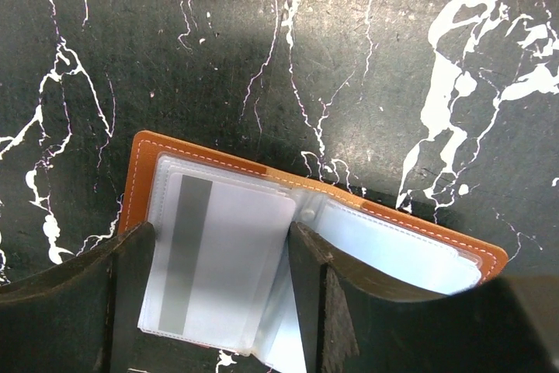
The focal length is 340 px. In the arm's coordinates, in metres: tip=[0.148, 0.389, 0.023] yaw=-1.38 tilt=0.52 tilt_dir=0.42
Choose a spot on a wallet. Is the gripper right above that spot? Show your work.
Wallet: at (220, 203)
Where the gripper would land: (218, 229)
Error right in the image ≈ 0.001 m
Error up in the image ≈ 0.013 m
Image right, in the arm's axes = (cos(yaw), sin(yaw)) = (cos(-1.38), sin(-1.38)) = (0.190, -0.982)
Image up, in the arm's axes = (-sin(yaw), cos(yaw)) = (0.982, 0.190)
Move = error right * image right + error up * image up = 0.001 * (0.190, -0.982) + 0.013 * (0.982, 0.190) = (0.013, 0.001) m
New position = tip + move = (0.148, 0.389) + (0.013, 0.001) = (0.161, 0.390) m
Distance to move = sqrt(0.013^2 + 0.001^2) = 0.013 m
Lined up (within 0.02 m)? 0.013 < 0.02, so yes
